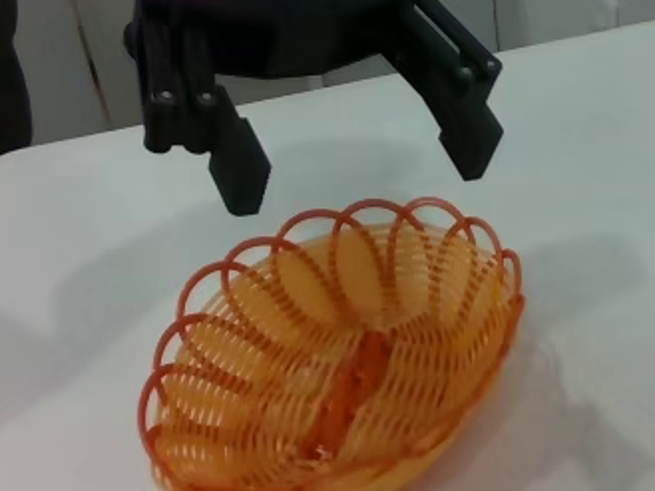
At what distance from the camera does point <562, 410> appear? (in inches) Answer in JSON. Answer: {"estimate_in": 19.1}
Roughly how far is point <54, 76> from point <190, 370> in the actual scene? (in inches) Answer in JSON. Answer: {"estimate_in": 63.6}
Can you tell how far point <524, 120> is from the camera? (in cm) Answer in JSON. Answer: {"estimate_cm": 70.7}
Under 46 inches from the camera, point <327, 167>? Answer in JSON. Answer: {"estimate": true}
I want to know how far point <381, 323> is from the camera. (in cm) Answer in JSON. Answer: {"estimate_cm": 53.7}
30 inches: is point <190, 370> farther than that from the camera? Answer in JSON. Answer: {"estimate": false}
